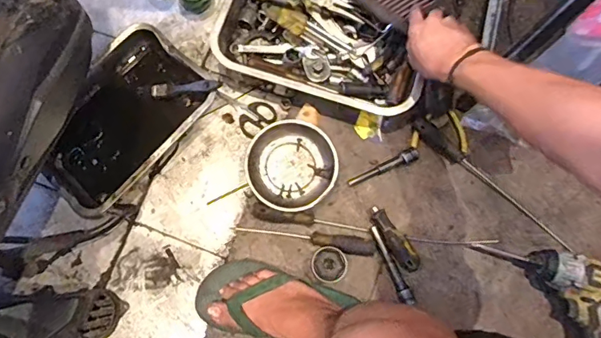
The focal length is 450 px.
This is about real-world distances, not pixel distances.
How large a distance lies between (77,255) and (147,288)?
134mm

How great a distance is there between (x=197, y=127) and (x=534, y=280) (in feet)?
1.942

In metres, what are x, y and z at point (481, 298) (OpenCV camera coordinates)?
(0.276, 0.199, 0.730)

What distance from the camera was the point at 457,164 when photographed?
0.772 metres

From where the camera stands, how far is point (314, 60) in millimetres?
772

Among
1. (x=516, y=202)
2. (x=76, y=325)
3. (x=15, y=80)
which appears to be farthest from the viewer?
(x=516, y=202)

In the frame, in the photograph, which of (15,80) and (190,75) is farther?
(190,75)

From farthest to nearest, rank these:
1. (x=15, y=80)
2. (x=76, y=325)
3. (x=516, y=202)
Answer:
(x=516, y=202) → (x=76, y=325) → (x=15, y=80)

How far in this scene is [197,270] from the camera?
0.744 m

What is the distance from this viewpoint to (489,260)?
0.741m

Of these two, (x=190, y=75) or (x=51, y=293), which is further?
(x=190, y=75)

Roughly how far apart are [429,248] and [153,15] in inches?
25.24

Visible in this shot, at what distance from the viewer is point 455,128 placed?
778 millimetres

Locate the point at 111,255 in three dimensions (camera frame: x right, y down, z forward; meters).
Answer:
(-0.318, 0.146, 0.747)

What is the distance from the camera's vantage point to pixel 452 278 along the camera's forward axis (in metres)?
0.734

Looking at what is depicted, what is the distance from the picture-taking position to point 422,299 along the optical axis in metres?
0.720

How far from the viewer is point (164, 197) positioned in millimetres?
763

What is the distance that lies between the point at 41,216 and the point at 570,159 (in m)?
0.765

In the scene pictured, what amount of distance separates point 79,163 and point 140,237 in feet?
0.548

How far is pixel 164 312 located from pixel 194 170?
0.776 ft

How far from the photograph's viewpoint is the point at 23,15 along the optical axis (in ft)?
1.528

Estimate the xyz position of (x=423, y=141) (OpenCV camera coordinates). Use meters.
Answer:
(0.204, -0.046, 0.775)
